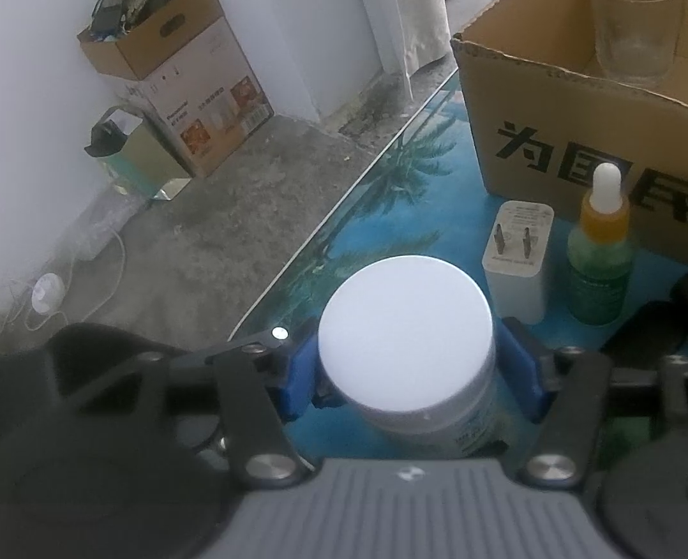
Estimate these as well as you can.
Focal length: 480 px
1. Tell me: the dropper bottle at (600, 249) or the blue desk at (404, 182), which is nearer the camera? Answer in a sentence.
It's the dropper bottle.
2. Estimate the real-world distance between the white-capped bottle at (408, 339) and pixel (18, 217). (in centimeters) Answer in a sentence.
That's roughly 168.9 centimetres.
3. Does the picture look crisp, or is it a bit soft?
It looks a bit soft and hazy, with fine details hard to make out.
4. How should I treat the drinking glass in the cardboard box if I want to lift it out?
Gently, since it could break
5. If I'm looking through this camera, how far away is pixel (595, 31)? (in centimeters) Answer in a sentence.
I'd estimate 31.6 centimetres.
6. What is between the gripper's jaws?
A round white-lidded container
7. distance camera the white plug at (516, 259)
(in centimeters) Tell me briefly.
21.1 centimetres from the camera.
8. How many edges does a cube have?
A cube has twelve edges.
